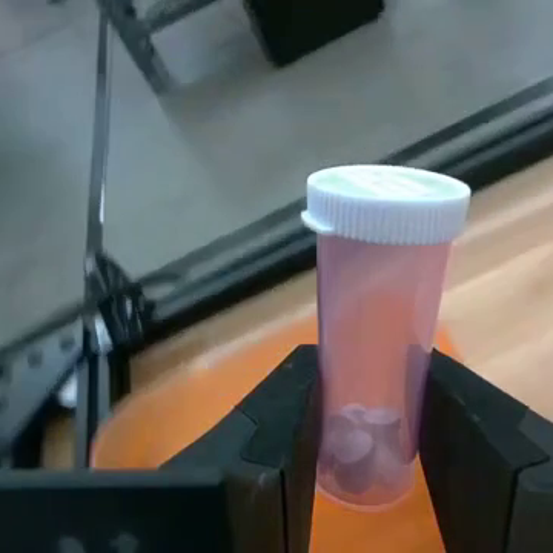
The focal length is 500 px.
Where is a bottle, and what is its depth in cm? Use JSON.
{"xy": [374, 332], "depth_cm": 8.1}
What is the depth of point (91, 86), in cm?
294.8
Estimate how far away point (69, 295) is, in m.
1.76
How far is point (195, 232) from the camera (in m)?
1.76
